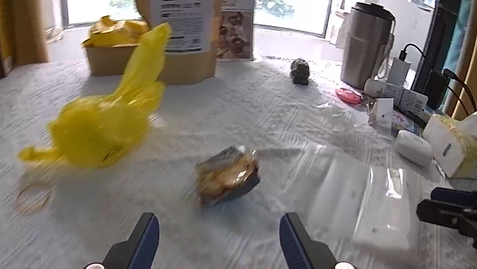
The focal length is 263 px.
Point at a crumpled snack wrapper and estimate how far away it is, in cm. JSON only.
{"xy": [227, 172], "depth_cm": 21.3}
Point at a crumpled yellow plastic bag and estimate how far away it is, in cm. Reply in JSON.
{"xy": [108, 119], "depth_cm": 20.4}
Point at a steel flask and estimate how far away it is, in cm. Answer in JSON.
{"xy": [367, 51], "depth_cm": 40.2}
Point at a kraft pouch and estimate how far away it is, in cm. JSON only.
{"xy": [178, 25], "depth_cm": 35.1}
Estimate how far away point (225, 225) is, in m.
0.199
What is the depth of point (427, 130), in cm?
29.4
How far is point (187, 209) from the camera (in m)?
0.210
